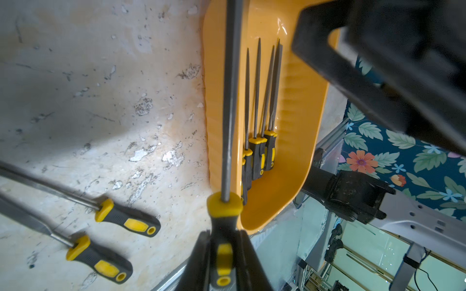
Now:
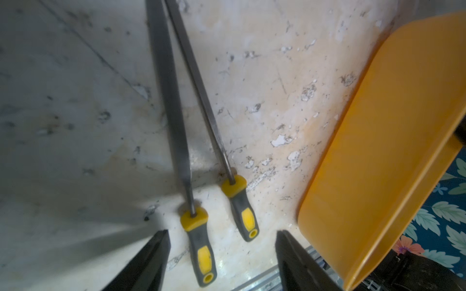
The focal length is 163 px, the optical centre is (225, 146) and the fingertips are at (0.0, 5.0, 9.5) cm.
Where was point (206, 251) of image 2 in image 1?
[103, 263]
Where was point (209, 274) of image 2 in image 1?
[120, 274]
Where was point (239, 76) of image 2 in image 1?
[41, 138]
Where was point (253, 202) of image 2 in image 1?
[147, 206]
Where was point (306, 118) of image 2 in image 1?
[159, 124]
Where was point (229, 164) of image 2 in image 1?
[89, 197]
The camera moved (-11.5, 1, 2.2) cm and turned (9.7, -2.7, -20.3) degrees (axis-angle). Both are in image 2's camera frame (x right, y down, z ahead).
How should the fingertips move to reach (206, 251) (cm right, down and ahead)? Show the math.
Match in image 1: (103, 263)
Lens distortion: small
Corrected for the turn = (103, 263) rotated by (-9.7, 2.7, 20.3) degrees = (61, 248)
Parallax in x = 61 - 206 = -145 px
Pixels from centre = 61 - 225 = -164 px
Depth = (focal length * move right - pixels from centre * move ahead) / parallax = (163 * (-11.5) - (-164) * 2.2) / (-145) = (-1874.5 - (-360.8)) / (-145) = -1513.7 / (-145) = 10.4 cm
Right of the camera ≈ -1.2 cm
Down from the camera ≈ 6.3 cm
Offset = (right, down, depth) - fingertips = (-1.2, 6.3, 10.4) - (0.0, 5.0, 9.5) = (-1.2, 1.3, 0.9) cm
Would closing now pinch that exact spot? maybe
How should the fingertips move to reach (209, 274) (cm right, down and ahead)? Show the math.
Match in image 1: (120, 274)
Lens distortion: small
Corrected for the turn = (120, 274) rotated by (-9.7, 2.7, 20.3) degrees = (71, 268)
Parallax in x = 71 - 209 = -138 px
Pixels from centre = 71 - 225 = -154 px
Depth = (focal length * move right - pixels from centre * move ahead) / parallax = (163 * (-11.5) - (-154) * 2.2) / (-138) = (-1874.5 - (-338.8)) / (-138) = -1535.7 / (-138) = 11.1 cm
Right of the camera ≈ -1.1 cm
Down from the camera ≈ 8.2 cm
Offset = (right, down, depth) - fingertips = (-1.1, 8.2, 11.1) - (0.0, 5.0, 9.5) = (-1.1, 3.2, 1.6) cm
Would closing now pinch that exact spot? no
